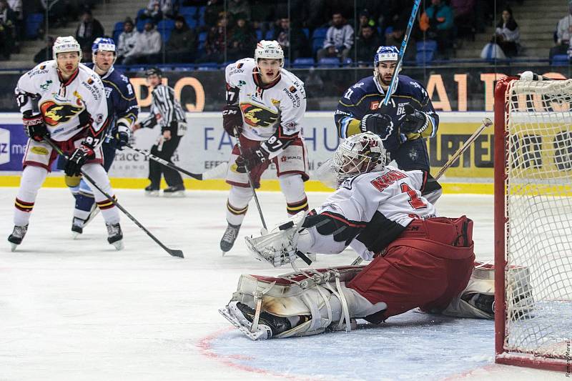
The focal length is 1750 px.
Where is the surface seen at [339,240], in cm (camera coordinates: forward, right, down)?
(610, 19, 17)

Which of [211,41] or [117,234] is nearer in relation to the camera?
[117,234]

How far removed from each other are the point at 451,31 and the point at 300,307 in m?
11.4

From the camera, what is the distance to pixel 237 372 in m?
5.16

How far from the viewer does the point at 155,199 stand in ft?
55.2

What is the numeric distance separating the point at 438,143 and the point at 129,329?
409 inches

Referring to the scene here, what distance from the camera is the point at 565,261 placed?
8500 millimetres

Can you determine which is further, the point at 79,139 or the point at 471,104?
the point at 471,104

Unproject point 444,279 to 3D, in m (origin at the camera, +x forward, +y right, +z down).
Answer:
(6.23, 0.56, 0.32)

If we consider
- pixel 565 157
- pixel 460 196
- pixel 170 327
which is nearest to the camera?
pixel 170 327

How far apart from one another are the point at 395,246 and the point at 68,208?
367 inches

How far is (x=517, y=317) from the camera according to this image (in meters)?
5.59

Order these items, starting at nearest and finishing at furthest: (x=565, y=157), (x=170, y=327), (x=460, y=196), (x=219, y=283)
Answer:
1. (x=170, y=327)
2. (x=219, y=283)
3. (x=565, y=157)
4. (x=460, y=196)

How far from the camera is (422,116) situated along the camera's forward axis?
9.91m

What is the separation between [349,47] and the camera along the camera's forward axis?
17649 millimetres

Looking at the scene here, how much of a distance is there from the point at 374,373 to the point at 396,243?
45.6 inches

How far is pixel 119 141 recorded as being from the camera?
441 inches

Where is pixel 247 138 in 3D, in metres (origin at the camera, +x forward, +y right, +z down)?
(10.57, -0.23, -0.31)

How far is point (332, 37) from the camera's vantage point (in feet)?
59.1

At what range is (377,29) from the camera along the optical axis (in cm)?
1761

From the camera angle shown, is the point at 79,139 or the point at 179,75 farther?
the point at 179,75

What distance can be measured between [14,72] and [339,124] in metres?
9.53

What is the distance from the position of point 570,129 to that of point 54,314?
2.45m
